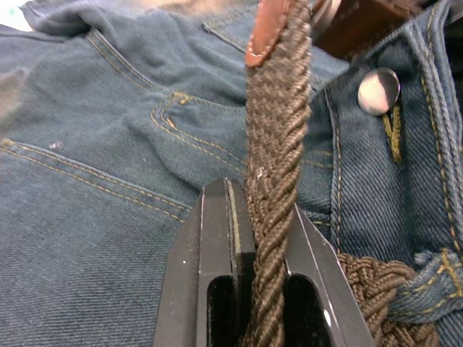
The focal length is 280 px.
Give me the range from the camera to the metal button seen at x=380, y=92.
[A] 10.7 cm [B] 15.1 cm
A
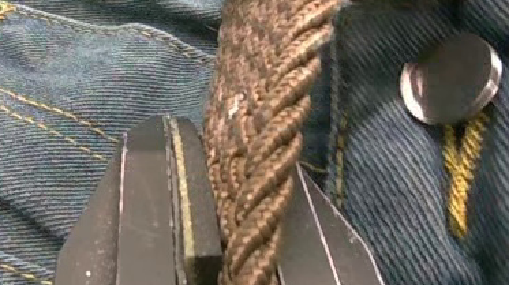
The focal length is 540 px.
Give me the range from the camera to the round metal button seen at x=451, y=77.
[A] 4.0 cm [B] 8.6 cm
B
